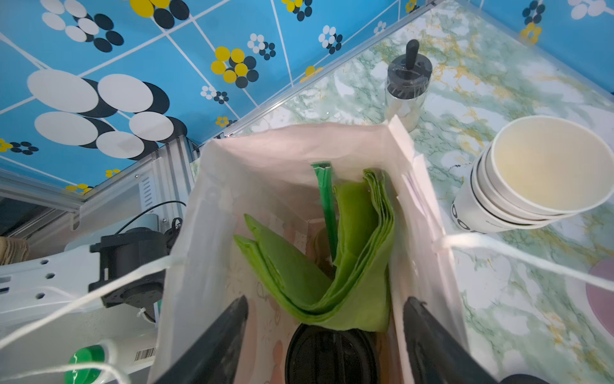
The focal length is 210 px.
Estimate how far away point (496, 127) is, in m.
0.37
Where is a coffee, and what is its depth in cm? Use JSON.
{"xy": [332, 355], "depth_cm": 19.2}
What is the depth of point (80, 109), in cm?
39.8
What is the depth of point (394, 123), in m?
0.12
